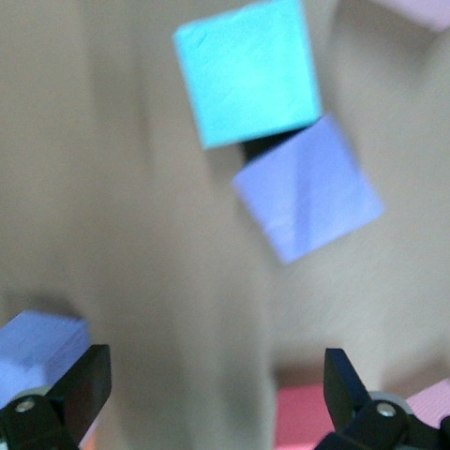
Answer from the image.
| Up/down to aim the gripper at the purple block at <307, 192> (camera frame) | up |
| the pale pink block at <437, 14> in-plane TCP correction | right 114 millimeters, up 173 millimeters |
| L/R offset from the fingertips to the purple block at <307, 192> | right 46 millimeters |
